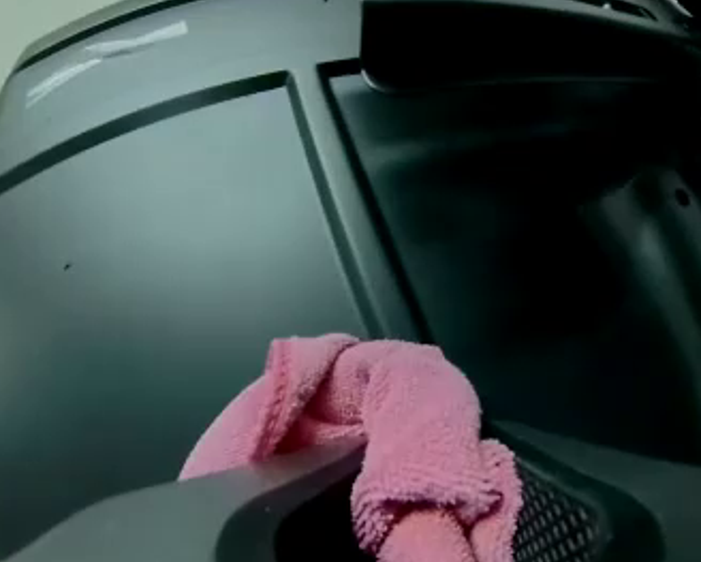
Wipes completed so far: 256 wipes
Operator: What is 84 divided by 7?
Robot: 12
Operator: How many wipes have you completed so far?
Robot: 256 wipes
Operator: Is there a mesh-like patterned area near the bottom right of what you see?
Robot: Yes, there is.
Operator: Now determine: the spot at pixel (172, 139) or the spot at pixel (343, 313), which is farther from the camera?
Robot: spot at pixel (172, 139)
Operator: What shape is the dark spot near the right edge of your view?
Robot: It is small and roughly round.
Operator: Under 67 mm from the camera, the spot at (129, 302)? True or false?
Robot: false
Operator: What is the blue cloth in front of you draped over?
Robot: The cloth is pink, not blue, and it is draped over a dark edge at the bottom of the view.
